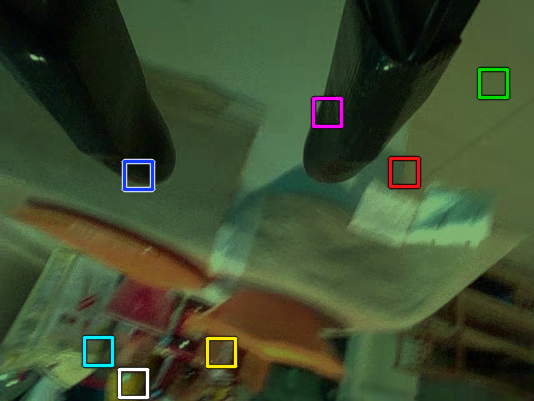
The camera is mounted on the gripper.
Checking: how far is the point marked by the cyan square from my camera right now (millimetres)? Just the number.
626
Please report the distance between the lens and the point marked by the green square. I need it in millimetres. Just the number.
877
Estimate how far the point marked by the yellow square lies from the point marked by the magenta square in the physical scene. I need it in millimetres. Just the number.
678
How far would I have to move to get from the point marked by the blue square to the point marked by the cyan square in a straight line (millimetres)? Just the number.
663
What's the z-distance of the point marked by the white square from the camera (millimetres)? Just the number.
646
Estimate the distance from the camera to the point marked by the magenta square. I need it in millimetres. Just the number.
83
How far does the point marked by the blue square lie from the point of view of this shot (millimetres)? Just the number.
93
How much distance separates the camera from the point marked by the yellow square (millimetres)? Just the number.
671
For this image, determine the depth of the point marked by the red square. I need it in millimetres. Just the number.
443
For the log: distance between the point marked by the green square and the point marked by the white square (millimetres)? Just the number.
1104
